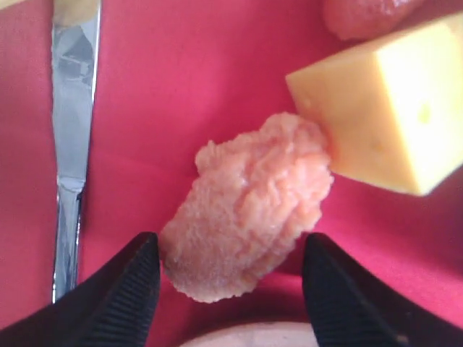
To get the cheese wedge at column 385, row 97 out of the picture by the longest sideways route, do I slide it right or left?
left
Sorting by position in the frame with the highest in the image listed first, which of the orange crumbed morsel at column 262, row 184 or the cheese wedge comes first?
the cheese wedge
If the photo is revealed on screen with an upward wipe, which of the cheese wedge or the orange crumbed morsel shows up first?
the orange crumbed morsel
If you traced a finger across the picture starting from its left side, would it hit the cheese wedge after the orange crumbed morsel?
yes
